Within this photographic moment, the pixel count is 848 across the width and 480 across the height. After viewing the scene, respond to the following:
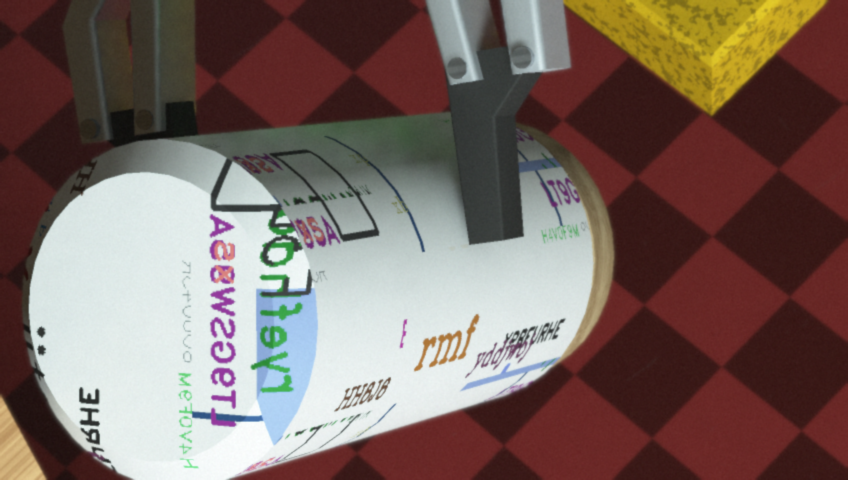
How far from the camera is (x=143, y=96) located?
0.618 metres

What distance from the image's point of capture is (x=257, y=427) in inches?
21.04

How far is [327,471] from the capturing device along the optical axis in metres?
1.563

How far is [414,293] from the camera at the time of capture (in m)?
0.565

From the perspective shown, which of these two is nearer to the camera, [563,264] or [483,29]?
[483,29]

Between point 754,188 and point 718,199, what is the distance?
0.022 meters

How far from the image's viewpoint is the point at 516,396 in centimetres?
157.4

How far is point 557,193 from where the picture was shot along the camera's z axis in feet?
2.080

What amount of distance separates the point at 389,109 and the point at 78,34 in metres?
1.042

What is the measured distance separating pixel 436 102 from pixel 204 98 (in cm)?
13.9

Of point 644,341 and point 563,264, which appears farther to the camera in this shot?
point 644,341

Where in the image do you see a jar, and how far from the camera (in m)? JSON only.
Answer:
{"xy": [298, 291], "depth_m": 0.529}

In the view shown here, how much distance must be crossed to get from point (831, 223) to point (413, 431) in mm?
268

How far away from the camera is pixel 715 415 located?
1558 millimetres

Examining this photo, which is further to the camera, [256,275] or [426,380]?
[426,380]

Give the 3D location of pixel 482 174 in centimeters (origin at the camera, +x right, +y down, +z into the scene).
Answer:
(1.2, -1.4, 58.5)

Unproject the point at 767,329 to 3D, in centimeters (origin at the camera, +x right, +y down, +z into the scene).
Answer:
(19.3, 5.0, 157.9)

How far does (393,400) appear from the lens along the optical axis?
574mm
